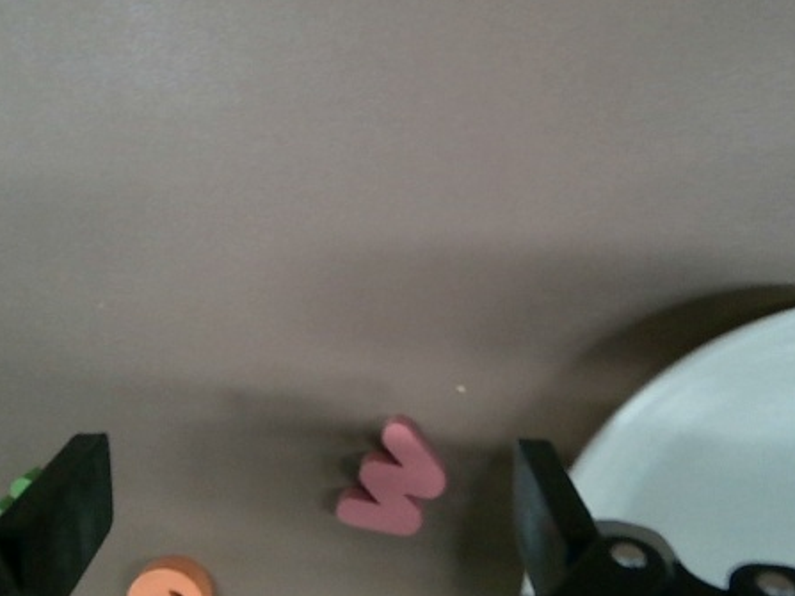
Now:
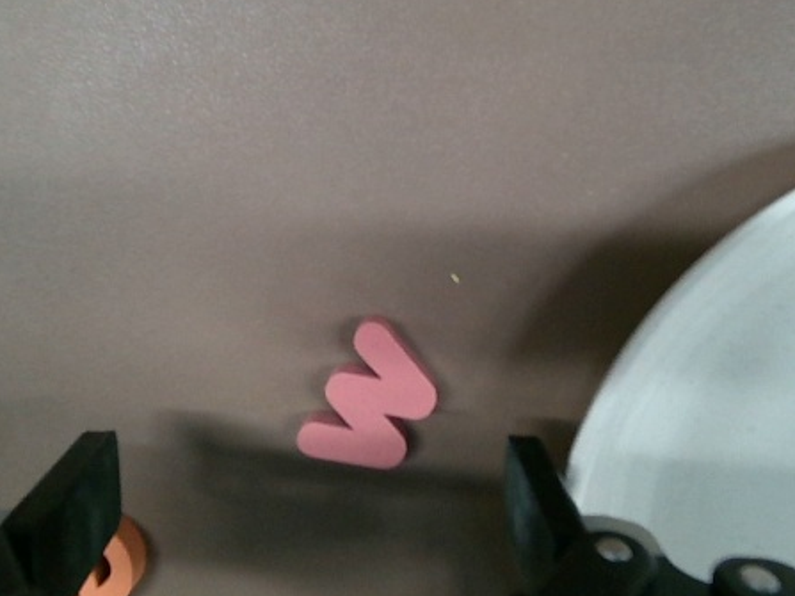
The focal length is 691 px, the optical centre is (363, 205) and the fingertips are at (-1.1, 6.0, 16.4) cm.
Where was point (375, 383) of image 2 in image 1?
[397, 469]
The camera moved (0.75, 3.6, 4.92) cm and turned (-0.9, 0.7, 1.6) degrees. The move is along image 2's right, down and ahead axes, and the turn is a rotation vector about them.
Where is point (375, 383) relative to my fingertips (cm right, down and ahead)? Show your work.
Match in image 1: (397, 469)
Lens distortion: small
Without the rotation = (397, 469) rotated by (0.9, -0.7, -1.6) degrees = (396, 456)
Disparity in y = 456 - 383 = 73 px
Pixels from centre = 456 - 205 = 251 px
Depth = (focal length · move down - pixels from centre · move ahead) / disparity = (691 · 3.6 - 251 · 4.92) / 73 = (2487.6 - 1234.92) / 73 = 1252.68 / 73 = 17.2 cm
Right of the camera = (x - centre x) · depth / focal length = (375 - 363) · 17.2 / 691 = 0.3 cm
Down from the camera = (y - centre y) · depth / focal length = (383 - 205) · 17.2 / 691 = 4.4 cm
From the fingertips = (right, down, depth) - fingertips = (0.3, 4.4, 17.2) - (-1.1, 6.0, 16.4) = (1.4, -1.6, 0.8) cm
If I closed now, would that point be between the fingertips? maybe
